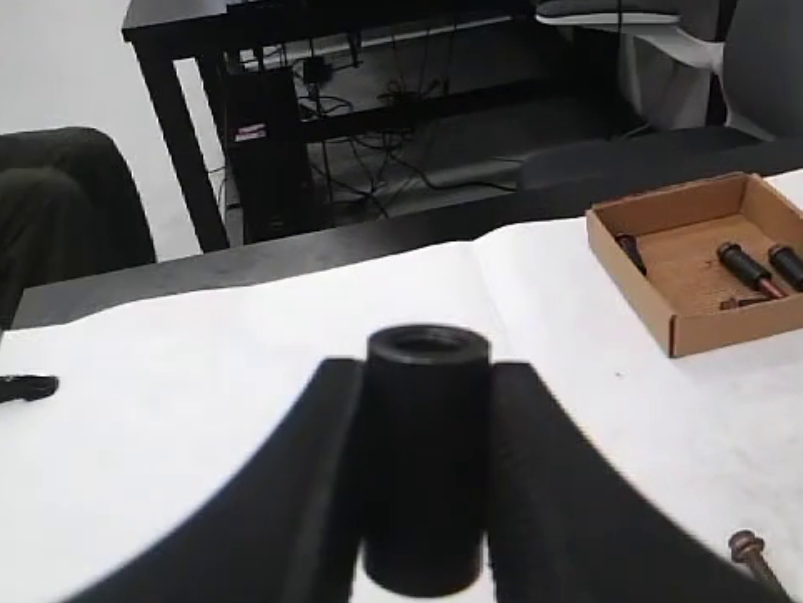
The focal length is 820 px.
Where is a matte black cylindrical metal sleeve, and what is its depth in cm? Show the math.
Position in the image: (427, 493)
Edge pixels: (419, 597), (427, 326)
Size in pixels = √((427 - 419)² + (597 - 326)²) = 271 px
Real size ≈ 3.5 cm
Distance = focal length × real size / size in pixels = 820 × 3.5 / 271 = 10.6 cm
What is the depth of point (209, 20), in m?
1.403
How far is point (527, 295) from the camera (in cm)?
67.8
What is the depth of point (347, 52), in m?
3.060
